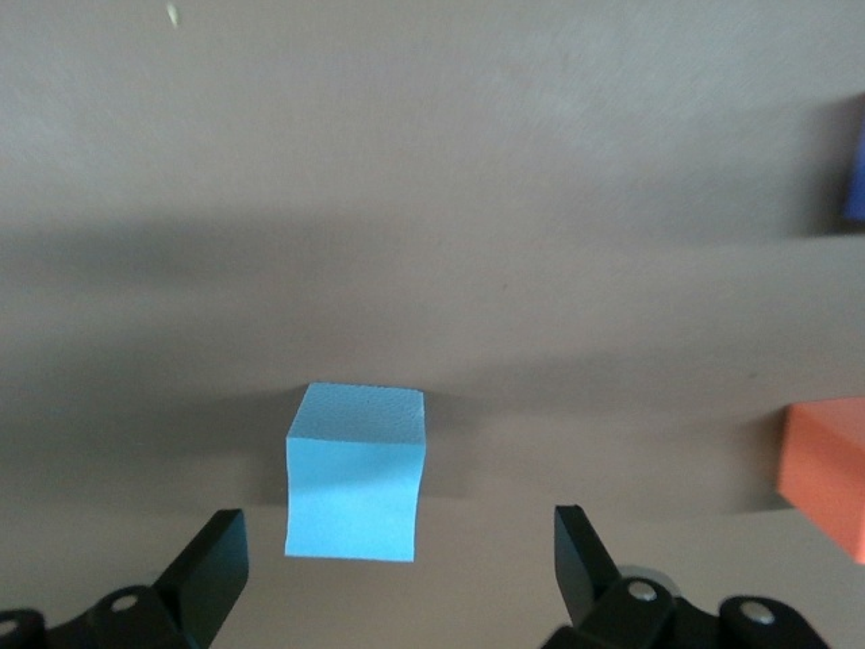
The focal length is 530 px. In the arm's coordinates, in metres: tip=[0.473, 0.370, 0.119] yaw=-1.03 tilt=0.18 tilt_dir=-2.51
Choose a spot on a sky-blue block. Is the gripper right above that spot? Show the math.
Sky-blue block: pixel (356, 442)
Going straight down, the gripper lands at: (409, 375)
Error right in the picture ~ -0.021 m
Error up in the picture ~ -0.004 m
Picture right, in the arm's axes = (cos(yaw), sin(yaw)) = (cos(-1.03), sin(-1.03)) = (0.515, -0.857)
Picture up, in the arm's axes = (-sin(yaw), cos(yaw)) = (0.857, 0.515)
Move = error right * picture right + error up * picture up = -0.021 * (0.515, -0.857) + (-0.004) * (0.857, 0.515) = (-0.014, 0.016) m
Target = tip + move = (0.473, 0.370) + (-0.014, 0.016) = (0.459, 0.386) m
Distance to move = sqrt((-0.014)**2 + 0.016**2) = 0.021 m
Lined up (within 0.02 m)? 0.021 >= 0.02, so no
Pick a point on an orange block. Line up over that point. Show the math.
Orange block: pixel (821, 479)
Going straight down, the gripper lands at: (409, 375)
Error right in the picture ~ 0.215 m
Error up in the picture ~ -0.051 m
Picture right, in the arm's axes = (cos(yaw), sin(yaw)) = (cos(-1.03), sin(-1.03)) = (0.515, -0.857)
Picture up, in the arm's axes = (-sin(yaw), cos(yaw)) = (0.857, 0.515)
Move = error right * picture right + error up * picture up = 0.215 * (0.515, -0.857) + (-0.051) * (0.857, 0.515) = (0.067, -0.211) m
Target = tip + move = (0.473, 0.370) + (0.067, -0.211) = (0.540, 0.159) m
Distance to move = sqrt(0.067**2 + (-0.211)**2) = 0.221 m
Lined up before the move (within 0.02 m)? 0.221 >= 0.02, so no
